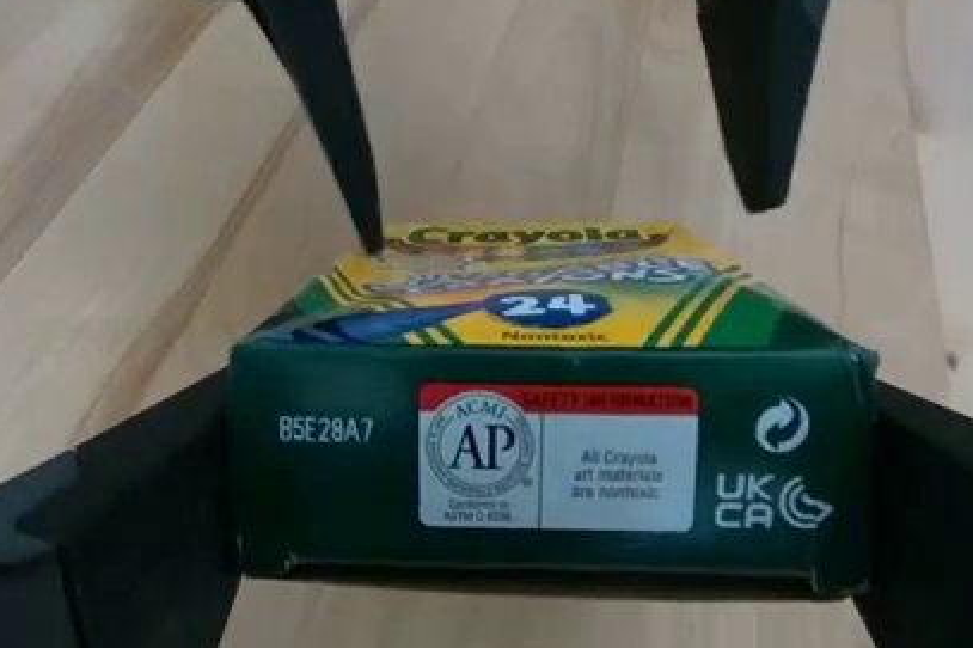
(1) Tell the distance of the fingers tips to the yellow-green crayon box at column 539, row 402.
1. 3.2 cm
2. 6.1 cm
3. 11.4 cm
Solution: 1.
